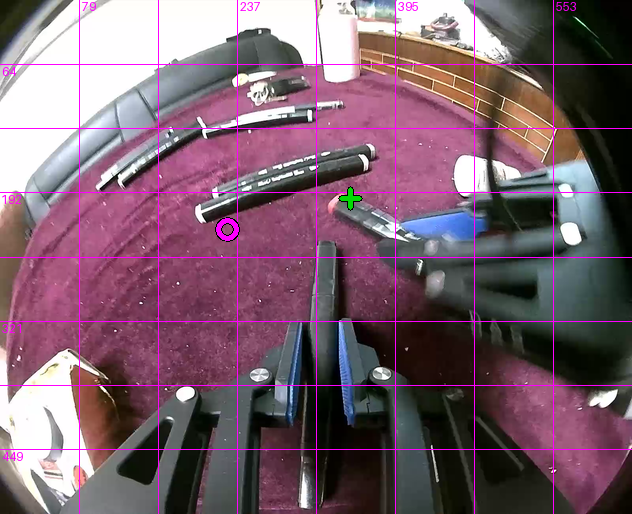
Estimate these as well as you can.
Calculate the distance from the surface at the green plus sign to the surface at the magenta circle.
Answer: It comes to 0.091 m.
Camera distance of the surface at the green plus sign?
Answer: Close to 0.159 m.
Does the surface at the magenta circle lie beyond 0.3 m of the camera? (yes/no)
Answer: no
